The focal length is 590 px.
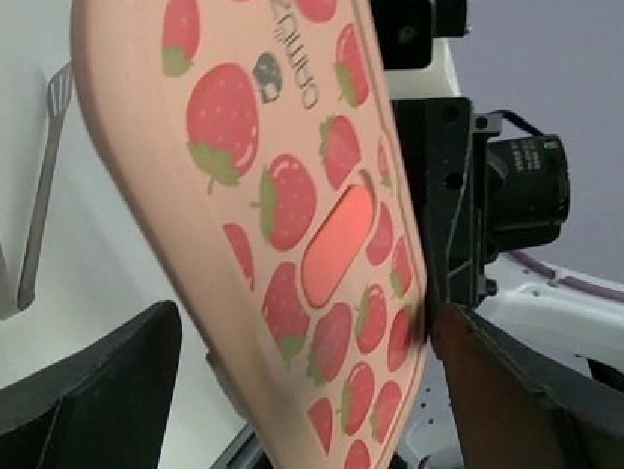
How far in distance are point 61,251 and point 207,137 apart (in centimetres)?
46.9

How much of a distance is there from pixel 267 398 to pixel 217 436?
494 millimetres

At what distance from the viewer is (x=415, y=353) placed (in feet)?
0.69

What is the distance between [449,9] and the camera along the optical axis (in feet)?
0.89

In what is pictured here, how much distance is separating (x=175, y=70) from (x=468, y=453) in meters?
0.10

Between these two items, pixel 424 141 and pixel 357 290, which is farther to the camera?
pixel 424 141

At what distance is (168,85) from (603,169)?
29.87 inches

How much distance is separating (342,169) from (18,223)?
437 millimetres

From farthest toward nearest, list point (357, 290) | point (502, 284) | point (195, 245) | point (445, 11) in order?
point (502, 284) → point (445, 11) → point (357, 290) → point (195, 245)

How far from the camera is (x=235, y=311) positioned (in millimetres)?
122

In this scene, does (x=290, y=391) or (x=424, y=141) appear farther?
(x=424, y=141)

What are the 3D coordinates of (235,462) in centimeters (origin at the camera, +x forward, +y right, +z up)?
(59.7, -7.8, -23.3)

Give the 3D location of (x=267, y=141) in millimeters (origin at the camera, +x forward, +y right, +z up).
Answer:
(126, -9, 20)

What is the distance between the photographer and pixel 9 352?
45.0 cm

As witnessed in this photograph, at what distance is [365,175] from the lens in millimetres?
164

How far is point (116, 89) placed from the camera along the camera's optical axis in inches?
3.60

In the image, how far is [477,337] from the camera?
0.388ft

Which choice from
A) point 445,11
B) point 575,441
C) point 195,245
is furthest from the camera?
point 445,11

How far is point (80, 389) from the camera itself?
0.09 m

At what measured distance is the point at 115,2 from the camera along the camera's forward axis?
0.295ft

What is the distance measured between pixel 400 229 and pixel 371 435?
6.6cm

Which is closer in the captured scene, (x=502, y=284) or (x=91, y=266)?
(x=502, y=284)

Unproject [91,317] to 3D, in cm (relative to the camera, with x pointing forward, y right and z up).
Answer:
(52.5, -19.7, -7.4)
